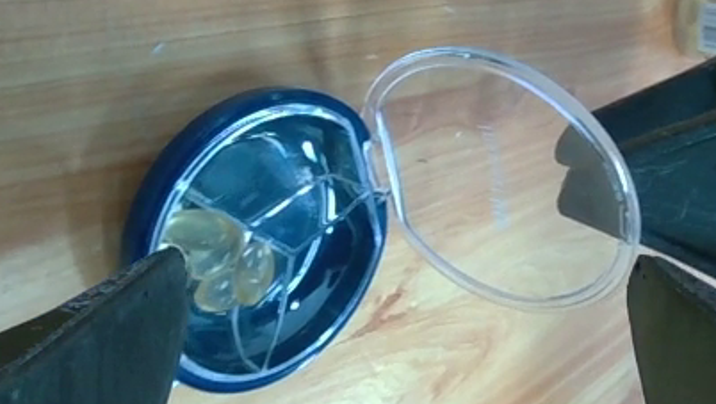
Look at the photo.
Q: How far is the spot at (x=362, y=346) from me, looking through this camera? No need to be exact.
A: 24 centimeters.
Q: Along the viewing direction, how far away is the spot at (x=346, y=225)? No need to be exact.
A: 20 centimeters.
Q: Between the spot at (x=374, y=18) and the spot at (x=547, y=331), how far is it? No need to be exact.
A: 18 centimeters.
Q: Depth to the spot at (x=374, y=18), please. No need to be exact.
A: 21 centimeters.
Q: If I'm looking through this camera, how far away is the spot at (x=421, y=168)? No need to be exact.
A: 24 centimeters.
